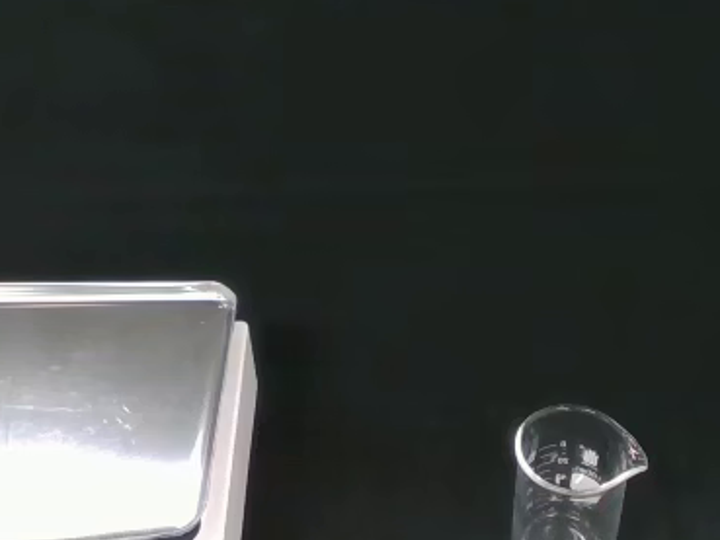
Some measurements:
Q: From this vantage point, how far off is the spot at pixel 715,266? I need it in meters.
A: 0.743 m.
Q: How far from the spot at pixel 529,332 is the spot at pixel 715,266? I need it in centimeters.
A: 13.6 cm.
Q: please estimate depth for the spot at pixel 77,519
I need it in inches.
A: 20.6 in.
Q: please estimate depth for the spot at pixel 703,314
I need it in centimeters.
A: 71.1 cm.
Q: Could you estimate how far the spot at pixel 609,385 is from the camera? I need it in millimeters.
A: 670 mm.
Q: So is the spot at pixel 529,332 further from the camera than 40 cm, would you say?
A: Yes.
